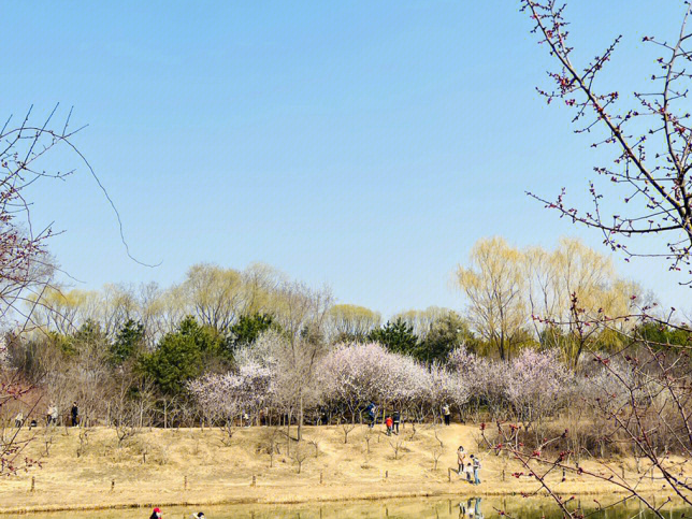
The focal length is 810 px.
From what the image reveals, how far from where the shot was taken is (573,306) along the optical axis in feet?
9.52

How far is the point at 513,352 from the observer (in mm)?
50398

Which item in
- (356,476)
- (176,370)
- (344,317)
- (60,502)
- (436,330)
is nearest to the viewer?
(60,502)

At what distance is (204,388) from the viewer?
145 feet

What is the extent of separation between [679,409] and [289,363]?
39.5 m

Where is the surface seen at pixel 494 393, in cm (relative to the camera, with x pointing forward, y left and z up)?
(4450, -823, -742)

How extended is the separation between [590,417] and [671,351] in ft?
119

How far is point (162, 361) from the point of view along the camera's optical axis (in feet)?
148

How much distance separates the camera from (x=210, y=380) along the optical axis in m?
44.7

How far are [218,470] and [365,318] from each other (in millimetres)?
42101

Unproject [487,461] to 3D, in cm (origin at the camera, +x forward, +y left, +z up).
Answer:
(3854, -677, -967)

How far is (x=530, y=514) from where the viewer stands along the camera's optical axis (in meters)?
27.2

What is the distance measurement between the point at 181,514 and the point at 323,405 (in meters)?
20.2

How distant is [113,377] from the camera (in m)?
45.1

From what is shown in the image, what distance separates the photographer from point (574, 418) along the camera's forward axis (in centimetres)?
3830

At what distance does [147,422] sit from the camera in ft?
145

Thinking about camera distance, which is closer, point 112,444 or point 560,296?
point 112,444

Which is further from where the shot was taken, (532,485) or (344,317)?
(344,317)

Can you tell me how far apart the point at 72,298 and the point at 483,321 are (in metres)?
33.1

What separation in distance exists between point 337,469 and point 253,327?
15.4m

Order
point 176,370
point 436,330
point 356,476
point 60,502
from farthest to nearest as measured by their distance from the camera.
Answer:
point 436,330 > point 176,370 > point 356,476 > point 60,502

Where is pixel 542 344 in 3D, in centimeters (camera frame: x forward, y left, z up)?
(4981, -1216, -527)
